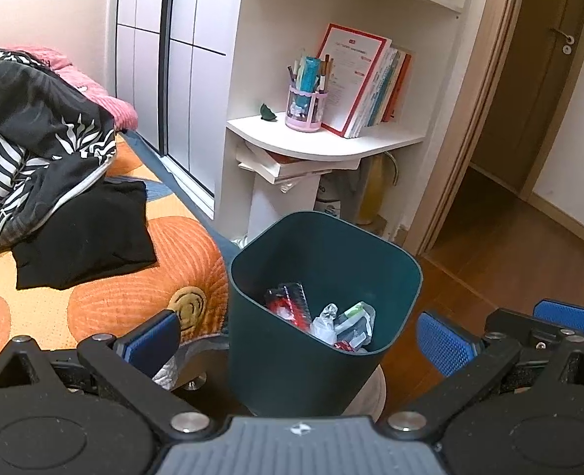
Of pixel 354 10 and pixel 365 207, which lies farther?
pixel 365 207

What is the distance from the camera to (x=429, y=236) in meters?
1.218

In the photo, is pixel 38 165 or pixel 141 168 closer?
pixel 38 165

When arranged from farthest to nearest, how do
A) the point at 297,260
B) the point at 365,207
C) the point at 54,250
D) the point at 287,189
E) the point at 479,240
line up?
the point at 479,240, the point at 365,207, the point at 287,189, the point at 297,260, the point at 54,250

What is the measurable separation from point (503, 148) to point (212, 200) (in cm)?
166.4

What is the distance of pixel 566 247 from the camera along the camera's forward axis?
151.7 cm

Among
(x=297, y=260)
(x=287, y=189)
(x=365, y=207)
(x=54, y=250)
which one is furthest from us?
(x=365, y=207)

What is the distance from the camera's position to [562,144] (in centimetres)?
157.5

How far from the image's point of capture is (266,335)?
41.8 cm

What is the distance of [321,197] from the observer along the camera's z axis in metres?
1.113

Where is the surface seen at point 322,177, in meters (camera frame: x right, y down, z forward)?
(0.090, -0.174, 1.076)

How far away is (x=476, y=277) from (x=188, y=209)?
104.0cm

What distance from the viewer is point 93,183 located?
1.728ft

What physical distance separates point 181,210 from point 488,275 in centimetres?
112.3

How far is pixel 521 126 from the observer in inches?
67.52

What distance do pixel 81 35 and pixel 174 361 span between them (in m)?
1.541

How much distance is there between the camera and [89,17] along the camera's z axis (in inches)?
49.64

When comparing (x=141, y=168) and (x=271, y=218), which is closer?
(x=141, y=168)

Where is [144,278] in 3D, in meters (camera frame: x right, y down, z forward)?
(-0.200, 0.056, 0.474)

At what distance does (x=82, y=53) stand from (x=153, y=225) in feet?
4.434

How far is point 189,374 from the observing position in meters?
0.555

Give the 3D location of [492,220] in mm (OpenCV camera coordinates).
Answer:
(937, -73, 1562)

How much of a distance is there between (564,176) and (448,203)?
1.096m
